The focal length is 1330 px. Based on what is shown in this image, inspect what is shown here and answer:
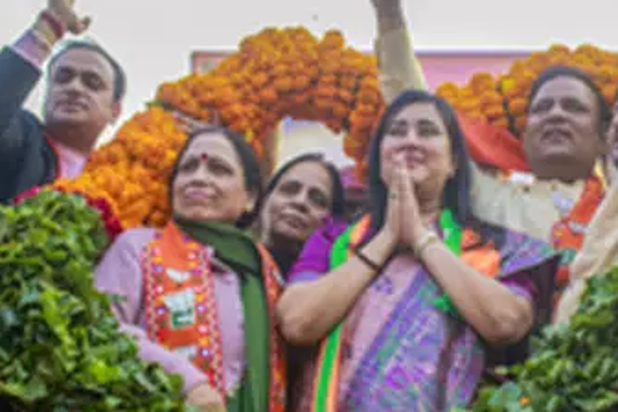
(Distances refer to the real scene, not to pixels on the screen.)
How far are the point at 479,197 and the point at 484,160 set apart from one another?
423mm

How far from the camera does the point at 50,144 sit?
547cm

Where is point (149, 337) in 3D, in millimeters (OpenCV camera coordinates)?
(-544, 450, 4604)

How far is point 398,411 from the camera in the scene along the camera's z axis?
4482mm

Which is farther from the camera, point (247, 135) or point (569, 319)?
point (247, 135)

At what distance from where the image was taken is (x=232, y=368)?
15.1 feet

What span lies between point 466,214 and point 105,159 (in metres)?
1.62

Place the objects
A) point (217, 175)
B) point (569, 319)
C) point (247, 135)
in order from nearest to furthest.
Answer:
point (569, 319), point (217, 175), point (247, 135)

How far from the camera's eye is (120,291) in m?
4.70

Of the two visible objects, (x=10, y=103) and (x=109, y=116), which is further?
(x=109, y=116)

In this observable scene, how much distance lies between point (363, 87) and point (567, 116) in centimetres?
110

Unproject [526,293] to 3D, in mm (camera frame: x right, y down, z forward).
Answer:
(774, 311, 4697)

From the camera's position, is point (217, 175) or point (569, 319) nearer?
point (569, 319)

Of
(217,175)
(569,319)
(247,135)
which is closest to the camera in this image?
(569,319)

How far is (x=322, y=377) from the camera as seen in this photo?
4.62 meters

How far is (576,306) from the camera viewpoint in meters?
4.45

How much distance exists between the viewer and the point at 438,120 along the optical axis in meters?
5.13

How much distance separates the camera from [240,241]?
16.2ft

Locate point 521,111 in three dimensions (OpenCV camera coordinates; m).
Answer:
(0.98, -0.44, 6.09)

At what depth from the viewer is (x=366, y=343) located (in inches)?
183

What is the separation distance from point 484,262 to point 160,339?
3.87 feet

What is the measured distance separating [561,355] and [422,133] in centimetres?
121

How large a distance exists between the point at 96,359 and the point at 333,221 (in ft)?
4.16
